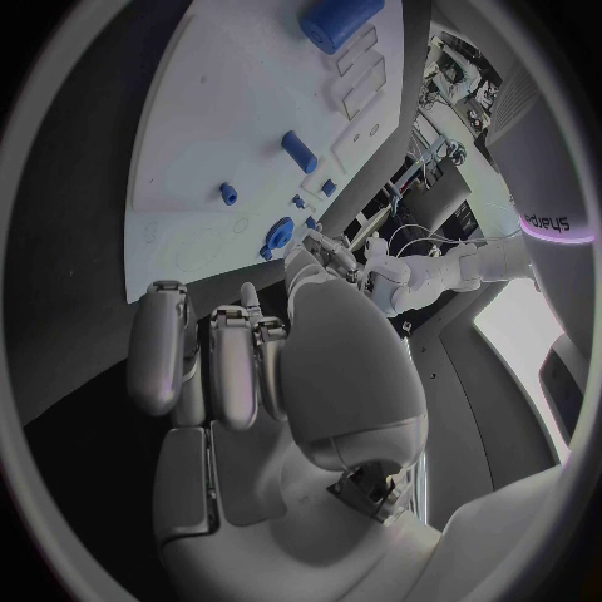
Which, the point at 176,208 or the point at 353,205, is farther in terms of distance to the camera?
the point at 353,205

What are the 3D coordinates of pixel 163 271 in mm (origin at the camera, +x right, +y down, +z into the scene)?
(-152, -26, 157)

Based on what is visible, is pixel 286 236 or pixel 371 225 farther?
pixel 371 225

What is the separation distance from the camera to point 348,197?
1.421ft

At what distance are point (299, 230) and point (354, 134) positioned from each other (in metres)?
0.203

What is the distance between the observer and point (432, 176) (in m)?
1.061

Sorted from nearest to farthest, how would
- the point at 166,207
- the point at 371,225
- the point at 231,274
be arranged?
the point at 166,207 → the point at 231,274 → the point at 371,225

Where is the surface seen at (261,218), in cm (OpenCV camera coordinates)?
(-5.2, -9.6, 23.5)

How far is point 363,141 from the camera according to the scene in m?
0.226

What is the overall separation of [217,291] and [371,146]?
0.385m

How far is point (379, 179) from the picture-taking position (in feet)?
1.637

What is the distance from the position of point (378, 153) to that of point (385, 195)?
138.9 centimetres

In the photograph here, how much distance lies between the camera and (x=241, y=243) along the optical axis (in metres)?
0.245

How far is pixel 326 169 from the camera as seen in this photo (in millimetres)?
237

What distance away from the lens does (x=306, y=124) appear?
13.8 centimetres

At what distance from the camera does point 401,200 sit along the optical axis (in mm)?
1335

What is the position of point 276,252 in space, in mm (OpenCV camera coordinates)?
(-45, -86, 373)

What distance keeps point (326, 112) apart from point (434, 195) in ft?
5.162

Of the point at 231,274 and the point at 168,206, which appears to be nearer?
the point at 168,206

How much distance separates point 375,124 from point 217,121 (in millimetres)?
261

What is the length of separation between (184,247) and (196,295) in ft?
0.366

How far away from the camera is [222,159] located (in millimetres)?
108

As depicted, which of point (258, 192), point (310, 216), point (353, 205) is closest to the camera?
point (258, 192)
